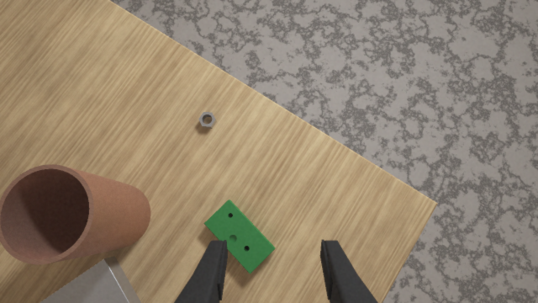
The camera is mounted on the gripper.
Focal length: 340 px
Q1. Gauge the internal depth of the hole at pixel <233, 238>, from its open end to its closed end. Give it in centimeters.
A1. Around 0.3 cm.

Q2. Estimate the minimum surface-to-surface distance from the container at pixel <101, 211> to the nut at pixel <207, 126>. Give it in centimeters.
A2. Around 9.3 cm.

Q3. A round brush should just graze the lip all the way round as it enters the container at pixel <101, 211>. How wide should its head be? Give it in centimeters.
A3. Around 6.3 cm.

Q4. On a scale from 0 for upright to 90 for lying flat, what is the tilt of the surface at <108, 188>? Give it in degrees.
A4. Around 1 degree.

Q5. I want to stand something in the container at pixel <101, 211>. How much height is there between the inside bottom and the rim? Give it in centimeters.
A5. Around 11.4 cm.

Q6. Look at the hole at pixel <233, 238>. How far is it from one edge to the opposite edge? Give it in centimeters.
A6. Around 0.7 cm.

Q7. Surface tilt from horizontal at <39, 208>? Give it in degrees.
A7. Around 89 degrees.

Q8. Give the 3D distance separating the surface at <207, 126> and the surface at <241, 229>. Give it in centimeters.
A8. Around 11.4 cm.

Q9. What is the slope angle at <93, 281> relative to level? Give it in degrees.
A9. Around 0 degrees.

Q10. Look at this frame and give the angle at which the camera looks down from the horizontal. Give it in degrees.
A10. Around 78 degrees.

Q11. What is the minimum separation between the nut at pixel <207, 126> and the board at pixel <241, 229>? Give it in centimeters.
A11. Around 8.0 cm.

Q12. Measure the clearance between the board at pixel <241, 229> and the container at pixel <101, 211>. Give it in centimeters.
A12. Around 5.9 cm.

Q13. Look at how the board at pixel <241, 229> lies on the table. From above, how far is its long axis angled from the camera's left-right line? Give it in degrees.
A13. Around 46 degrees.

